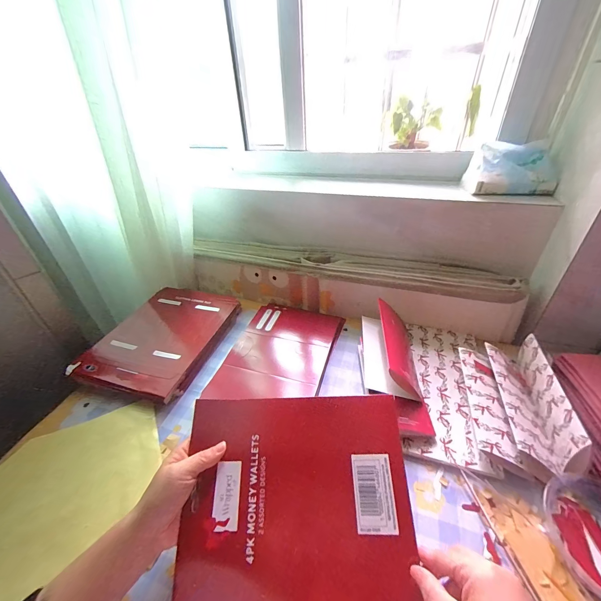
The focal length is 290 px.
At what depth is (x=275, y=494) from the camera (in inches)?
12.15

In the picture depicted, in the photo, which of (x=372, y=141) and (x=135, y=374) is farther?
(x=372, y=141)

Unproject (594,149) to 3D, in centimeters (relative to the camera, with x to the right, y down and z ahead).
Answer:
(42.5, -21.9, 42.1)

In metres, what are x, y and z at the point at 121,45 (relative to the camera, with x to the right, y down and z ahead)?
(-0.280, -0.399, 0.457)

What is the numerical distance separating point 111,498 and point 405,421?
387 millimetres

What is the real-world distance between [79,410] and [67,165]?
2.073ft

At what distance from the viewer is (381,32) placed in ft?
2.563

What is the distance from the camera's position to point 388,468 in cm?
31.2

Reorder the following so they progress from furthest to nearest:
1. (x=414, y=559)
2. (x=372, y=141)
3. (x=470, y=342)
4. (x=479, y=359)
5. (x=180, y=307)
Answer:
(x=372, y=141) → (x=180, y=307) → (x=470, y=342) → (x=479, y=359) → (x=414, y=559)

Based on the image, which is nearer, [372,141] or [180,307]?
[180,307]

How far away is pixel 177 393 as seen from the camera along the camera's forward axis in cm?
47.2

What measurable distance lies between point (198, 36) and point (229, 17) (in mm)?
98

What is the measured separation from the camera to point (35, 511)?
1.130ft

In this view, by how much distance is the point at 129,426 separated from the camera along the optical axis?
16.89 inches

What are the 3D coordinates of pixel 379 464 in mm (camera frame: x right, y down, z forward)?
(85, 177, 314)

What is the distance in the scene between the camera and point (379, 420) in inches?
13.41

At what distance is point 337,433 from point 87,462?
1.109 ft

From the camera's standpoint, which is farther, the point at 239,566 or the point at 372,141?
the point at 372,141

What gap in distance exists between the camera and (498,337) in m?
0.536

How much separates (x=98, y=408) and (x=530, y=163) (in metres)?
0.839

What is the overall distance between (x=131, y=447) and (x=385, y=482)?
1.120 ft

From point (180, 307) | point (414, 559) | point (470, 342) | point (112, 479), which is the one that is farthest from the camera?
point (180, 307)

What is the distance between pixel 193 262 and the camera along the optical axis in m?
0.684
